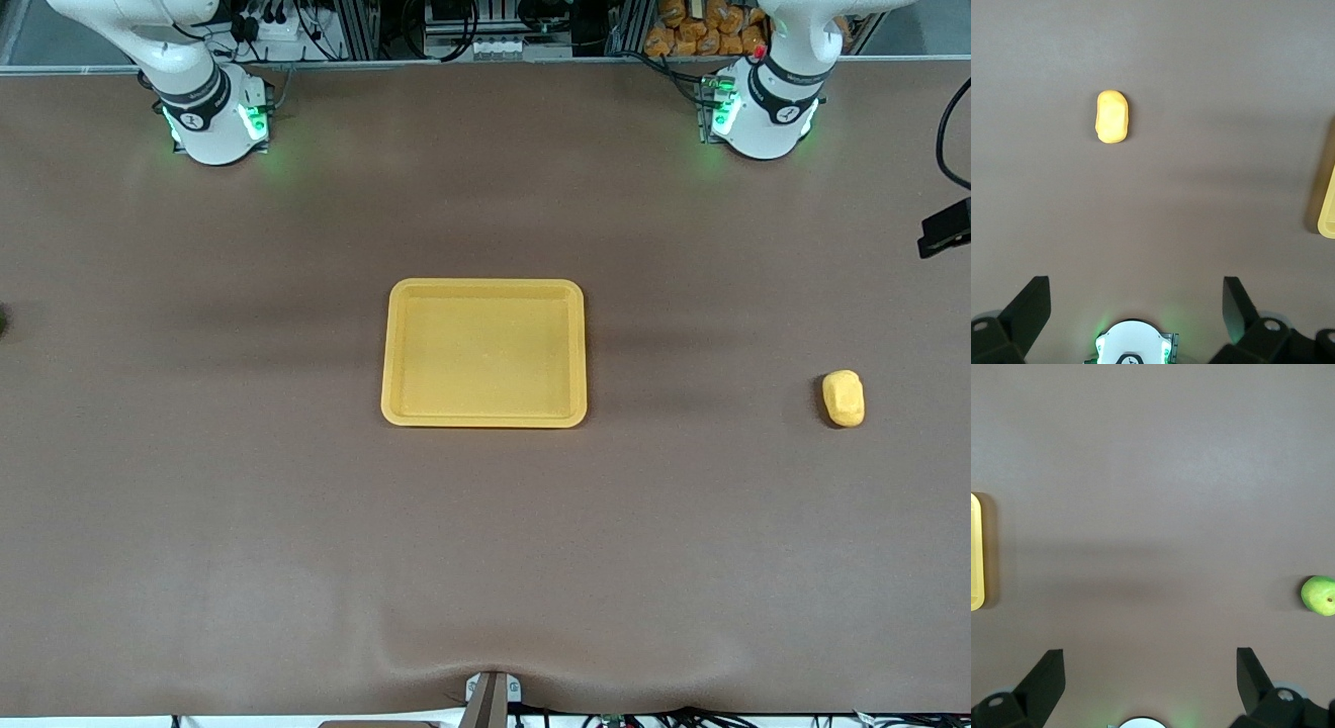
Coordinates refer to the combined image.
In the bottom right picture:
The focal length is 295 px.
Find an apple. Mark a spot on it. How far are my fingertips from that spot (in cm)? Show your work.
Where the fingertips would meet: pixel (1150, 654), depth ~ 16.4 cm
Apple: pixel (1324, 595), depth ~ 58.7 cm
Ahead = object depth - fingertip depth = 58.7 - 16.4 = 42.3 cm
Right of the fingertips ~ 32.2 cm
Down from the fingertips ~ 3.8 cm
Distance = sqrt(ahead**2 + right**2 + down**2) = sqrt(42.3**2 + 32.2**2 + 3.8**2) = 53.3 cm
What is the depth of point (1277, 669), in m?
0.683
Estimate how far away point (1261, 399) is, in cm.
59.1
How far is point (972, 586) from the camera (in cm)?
66.0
